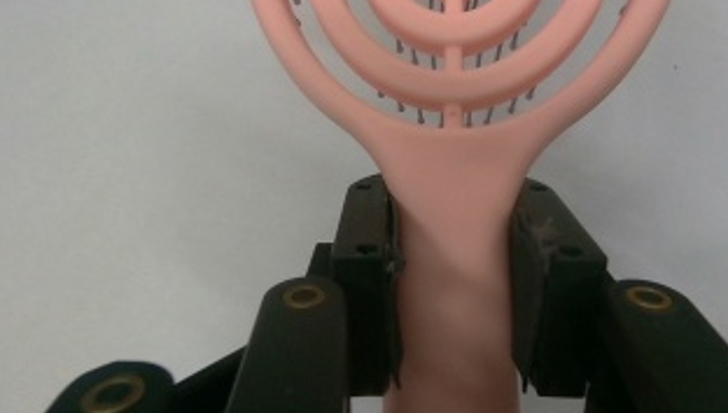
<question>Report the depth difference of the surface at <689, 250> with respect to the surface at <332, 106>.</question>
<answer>~5.8 centimeters</answer>
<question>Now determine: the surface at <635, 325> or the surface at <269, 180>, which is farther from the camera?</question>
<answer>the surface at <269, 180></answer>
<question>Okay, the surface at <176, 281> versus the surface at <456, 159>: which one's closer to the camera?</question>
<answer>the surface at <456, 159></answer>
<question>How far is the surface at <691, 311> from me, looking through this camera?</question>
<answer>~6.5 centimeters</answer>
